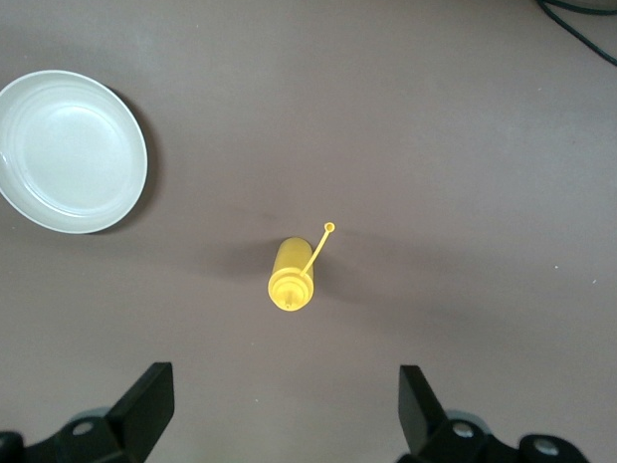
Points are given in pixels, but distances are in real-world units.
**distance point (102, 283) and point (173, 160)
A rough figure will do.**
0.21 m

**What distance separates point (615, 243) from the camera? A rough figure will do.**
0.54 m

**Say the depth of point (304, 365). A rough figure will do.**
0.58 m

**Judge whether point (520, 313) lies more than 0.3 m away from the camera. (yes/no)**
Yes

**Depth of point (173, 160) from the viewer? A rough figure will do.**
0.51 m

